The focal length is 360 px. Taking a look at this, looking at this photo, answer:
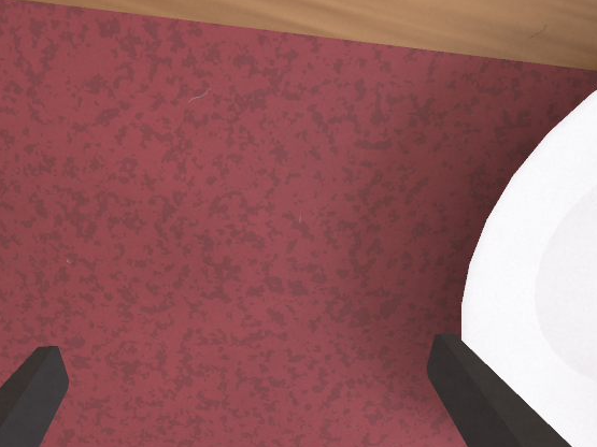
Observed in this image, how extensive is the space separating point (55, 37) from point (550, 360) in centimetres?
21.4

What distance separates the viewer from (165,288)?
134mm

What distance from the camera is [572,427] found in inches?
5.91

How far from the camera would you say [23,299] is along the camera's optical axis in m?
0.129

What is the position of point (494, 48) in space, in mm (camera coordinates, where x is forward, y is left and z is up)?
(127, -63, 57)

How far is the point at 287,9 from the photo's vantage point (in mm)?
116

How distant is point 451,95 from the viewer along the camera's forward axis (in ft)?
0.421

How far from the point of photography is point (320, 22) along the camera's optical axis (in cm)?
11.8

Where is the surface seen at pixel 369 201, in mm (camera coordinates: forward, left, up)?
(134, -25, 8)

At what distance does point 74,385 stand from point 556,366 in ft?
0.632

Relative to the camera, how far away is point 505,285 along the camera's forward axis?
0.133 meters

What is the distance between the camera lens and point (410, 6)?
0.120m

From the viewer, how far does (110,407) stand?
145mm

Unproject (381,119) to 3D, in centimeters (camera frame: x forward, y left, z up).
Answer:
(12.8, -2.7, 3.6)
